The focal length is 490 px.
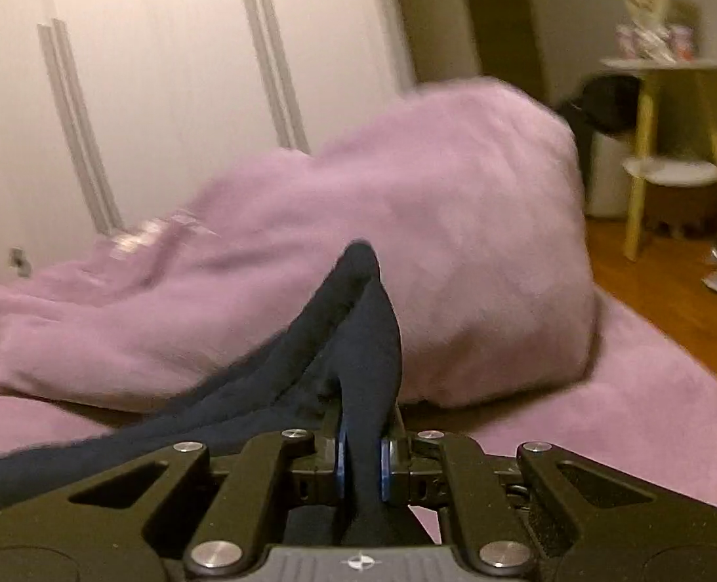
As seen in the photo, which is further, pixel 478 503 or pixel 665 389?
pixel 665 389

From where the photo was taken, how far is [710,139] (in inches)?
55.06

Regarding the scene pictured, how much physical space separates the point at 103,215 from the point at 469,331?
1.764 m

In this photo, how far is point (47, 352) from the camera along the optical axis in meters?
0.410

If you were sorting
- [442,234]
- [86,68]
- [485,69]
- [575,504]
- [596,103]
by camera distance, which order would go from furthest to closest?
[485,69] > [596,103] > [86,68] > [442,234] > [575,504]

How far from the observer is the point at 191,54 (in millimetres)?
1548

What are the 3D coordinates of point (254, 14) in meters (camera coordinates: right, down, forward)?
(-0.376, -0.996, 1.525)

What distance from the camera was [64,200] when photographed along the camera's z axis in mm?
1652

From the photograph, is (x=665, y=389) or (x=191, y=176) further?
(x=191, y=176)

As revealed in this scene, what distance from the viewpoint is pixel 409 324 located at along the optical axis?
350 mm

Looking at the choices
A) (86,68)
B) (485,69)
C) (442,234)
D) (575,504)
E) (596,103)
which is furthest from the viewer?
(485,69)

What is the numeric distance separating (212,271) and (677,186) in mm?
1684

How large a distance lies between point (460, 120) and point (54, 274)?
65.9cm

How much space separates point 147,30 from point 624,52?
1.747 meters

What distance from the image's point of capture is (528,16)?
89.99 inches

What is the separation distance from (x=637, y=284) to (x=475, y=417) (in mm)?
1330

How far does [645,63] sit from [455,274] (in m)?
1.422

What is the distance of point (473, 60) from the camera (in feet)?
9.404

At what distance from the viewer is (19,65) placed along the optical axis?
141.3 centimetres

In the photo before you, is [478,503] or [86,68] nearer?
[478,503]

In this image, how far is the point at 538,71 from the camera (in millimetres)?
2419

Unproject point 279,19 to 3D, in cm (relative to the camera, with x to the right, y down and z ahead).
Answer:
(-28.6, -97.8, 154.2)

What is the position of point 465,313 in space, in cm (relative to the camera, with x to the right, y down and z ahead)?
(7.8, 1.6, 35.0)
